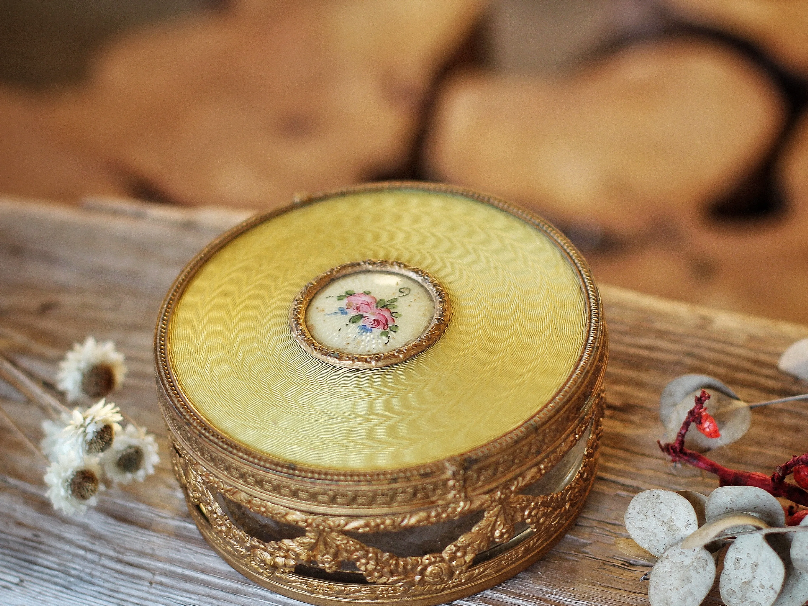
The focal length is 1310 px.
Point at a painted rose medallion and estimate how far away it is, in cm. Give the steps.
Position in the image: (370, 314)
Edges: (291, 323), (446, 305)
Apparent span = √((446 − 291)² + (323 − 305)²) = 156 px
True span ≈ 3.5 cm
Distance = focal length × true span / apparent span = 1310 × 3.5 / 156 = 29.4 cm
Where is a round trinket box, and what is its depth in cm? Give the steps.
Position in the image: (382, 393)
Edges: (172, 434), (605, 348)
Apparent span = √((605 − 172)² + (434 − 348)²) = 441 px
True span ≈ 9.5 cm
Distance = focal length × true span / apparent span = 1310 × 9.5 / 441 = 28.2 cm
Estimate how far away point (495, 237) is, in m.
0.32
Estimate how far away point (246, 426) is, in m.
0.27
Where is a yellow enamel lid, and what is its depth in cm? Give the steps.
Position in the image: (415, 393)
Edges: (167, 355), (594, 300)
Apparent span = √((594 − 167)² + (355 − 300)²) = 431 px
True span ≈ 9.5 cm
Distance = focal length × true span / apparent span = 1310 × 9.5 / 431 = 28.9 cm
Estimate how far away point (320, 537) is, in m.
0.27
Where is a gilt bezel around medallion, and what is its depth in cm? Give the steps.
Position in the image: (378, 357)
Edges: (289, 325), (450, 308)
Apparent span = √((450 − 289)² + (325 − 308)²) = 162 px
True span ≈ 3.6 cm
Distance = focal length × true span / apparent span = 1310 × 3.6 / 162 = 29.1 cm
